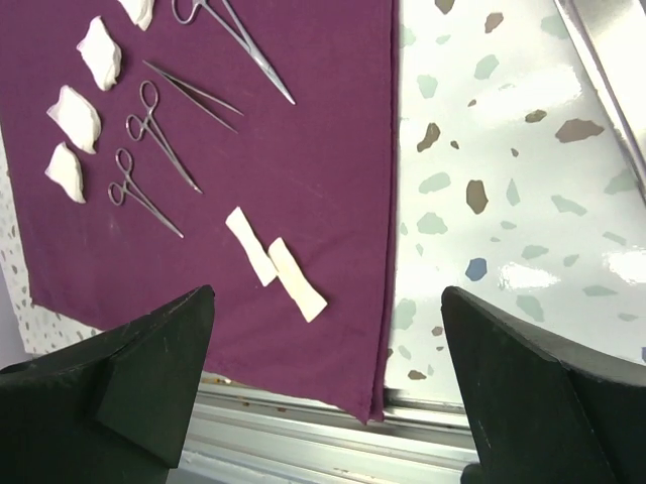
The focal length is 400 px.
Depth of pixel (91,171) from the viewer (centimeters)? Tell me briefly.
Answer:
Around 45.6 cm.
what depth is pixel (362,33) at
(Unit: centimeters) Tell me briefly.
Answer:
Roughly 25.4 cm.
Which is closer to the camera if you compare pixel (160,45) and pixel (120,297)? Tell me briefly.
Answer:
Pretty sure it's pixel (160,45).
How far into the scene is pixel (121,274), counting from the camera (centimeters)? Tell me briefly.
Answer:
It's roughly 46.3 cm from the lens.
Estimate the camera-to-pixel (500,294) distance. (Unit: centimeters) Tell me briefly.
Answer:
Close to 24.2 cm.
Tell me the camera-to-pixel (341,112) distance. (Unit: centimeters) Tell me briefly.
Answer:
Estimated at 27.3 cm.
